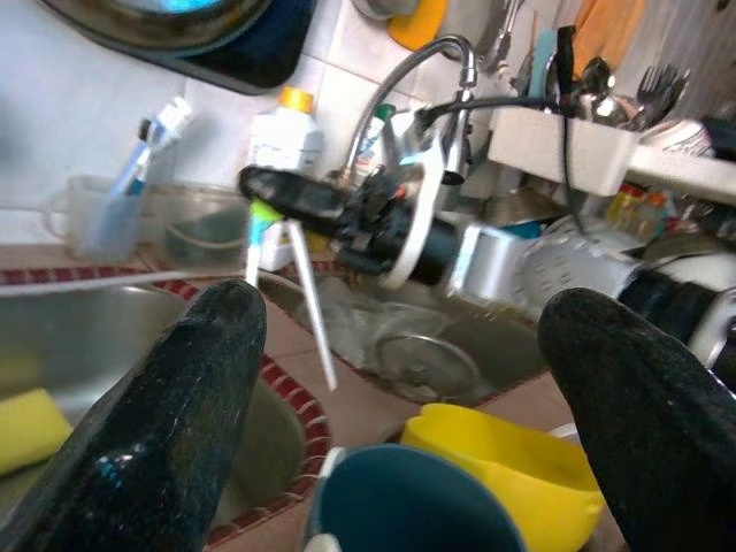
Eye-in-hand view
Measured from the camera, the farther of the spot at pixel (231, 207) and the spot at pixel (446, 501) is the spot at pixel (231, 207).
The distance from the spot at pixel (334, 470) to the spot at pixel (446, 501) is 6.0 cm.
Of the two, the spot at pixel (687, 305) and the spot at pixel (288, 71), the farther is the spot at pixel (288, 71).
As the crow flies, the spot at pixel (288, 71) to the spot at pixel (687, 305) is 50.6 cm.
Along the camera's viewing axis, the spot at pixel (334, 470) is 17.8 cm out.
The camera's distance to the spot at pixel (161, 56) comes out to 47.2 cm.
